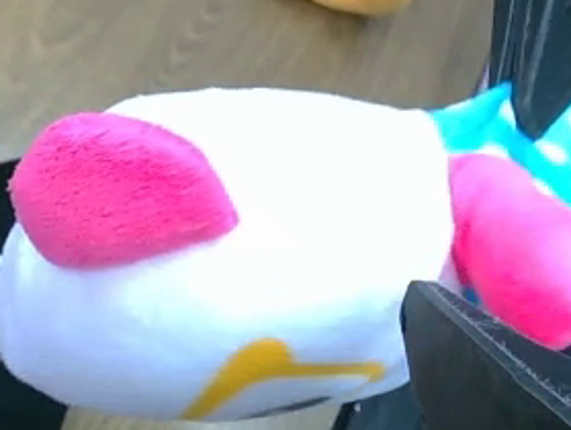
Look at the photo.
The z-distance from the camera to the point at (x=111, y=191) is 0.14 m.
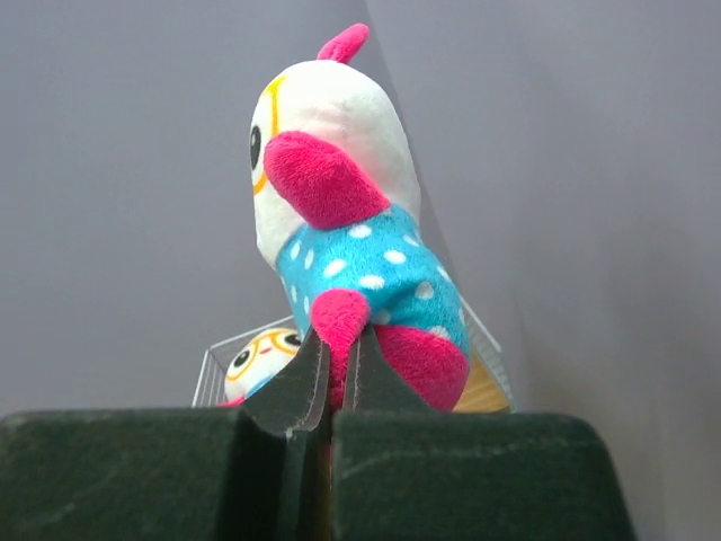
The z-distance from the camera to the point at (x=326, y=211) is 0.16 m.
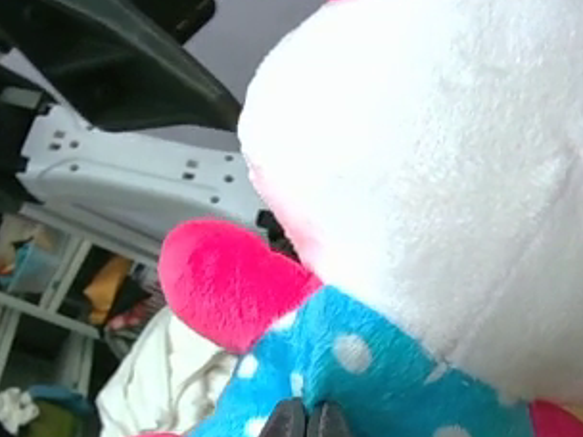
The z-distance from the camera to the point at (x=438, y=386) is 0.14 m.
